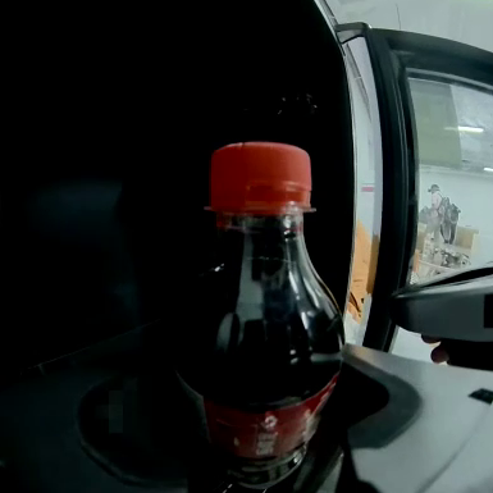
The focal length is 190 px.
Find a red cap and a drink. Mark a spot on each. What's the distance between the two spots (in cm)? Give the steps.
Red cap: pixel (260, 177), depth ≈ 7.8 cm
Drink: pixel (264, 334), depth ≈ 7.9 cm
Offset across the image ≈ 6.7 cm
Depth offset = 7.9 - 7.8 = 0.1 cm
Total distance = √(offset across the image² + depth offset²) = √(6.7² + 0.1²) = 6.7 cm
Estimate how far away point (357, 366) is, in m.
0.087
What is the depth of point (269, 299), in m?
0.084
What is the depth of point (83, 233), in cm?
21.7
